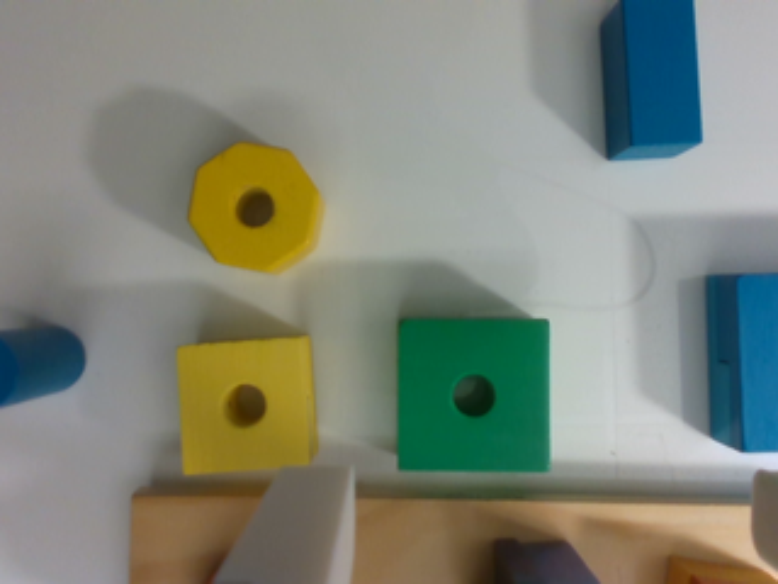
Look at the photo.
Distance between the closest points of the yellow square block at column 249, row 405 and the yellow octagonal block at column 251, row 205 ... 1.1 in
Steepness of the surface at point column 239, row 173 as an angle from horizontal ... 1°
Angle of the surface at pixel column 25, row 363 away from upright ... 3°
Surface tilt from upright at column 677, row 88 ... 89°
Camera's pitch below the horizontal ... 89°
